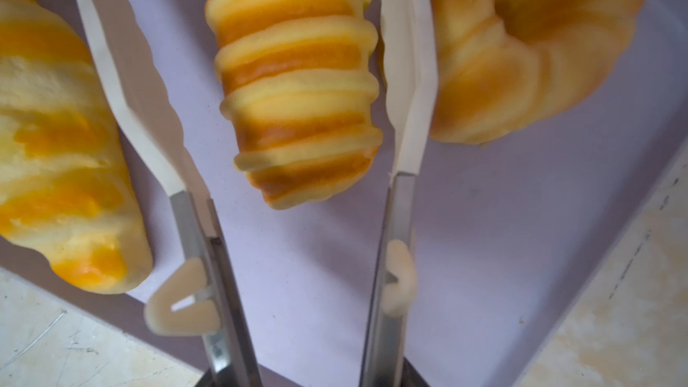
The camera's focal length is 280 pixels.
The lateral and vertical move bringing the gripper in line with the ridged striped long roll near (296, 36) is zero inches left and four inches up.
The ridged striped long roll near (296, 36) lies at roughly four inches from the camera.
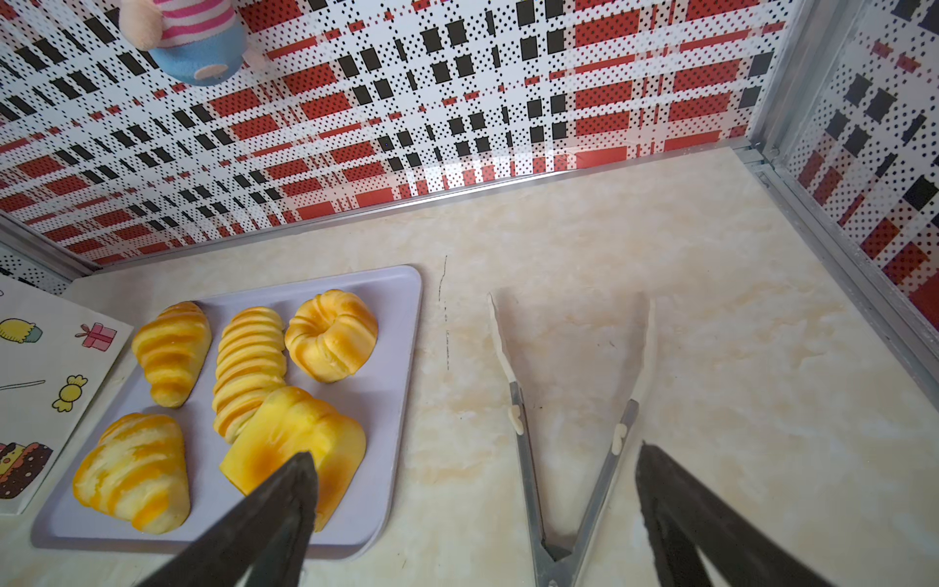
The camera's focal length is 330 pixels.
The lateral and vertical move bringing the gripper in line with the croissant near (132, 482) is twelve inches left and seven inches down.
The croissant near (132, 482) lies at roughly twelve inches from the camera.
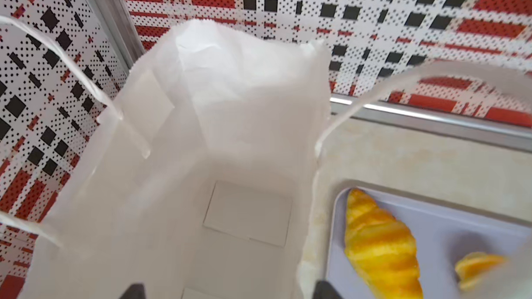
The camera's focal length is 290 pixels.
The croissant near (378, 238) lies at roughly thirteen inches from the camera.
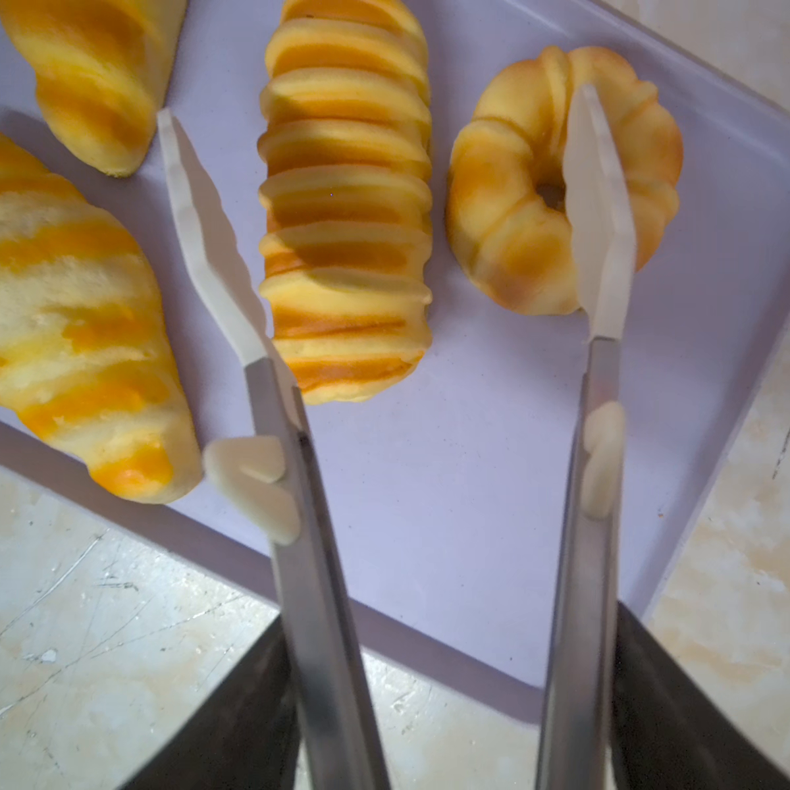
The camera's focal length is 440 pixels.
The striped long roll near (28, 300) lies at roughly six inches from the camera.
